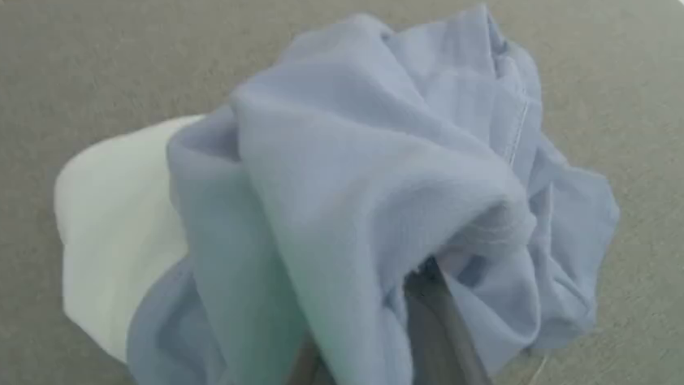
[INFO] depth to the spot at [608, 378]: 20 cm.
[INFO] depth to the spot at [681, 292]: 24 cm.
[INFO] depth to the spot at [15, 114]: 20 cm.
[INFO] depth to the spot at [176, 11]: 27 cm.
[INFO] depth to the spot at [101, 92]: 22 cm.
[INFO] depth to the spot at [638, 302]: 23 cm.
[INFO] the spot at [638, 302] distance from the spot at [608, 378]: 6 cm.
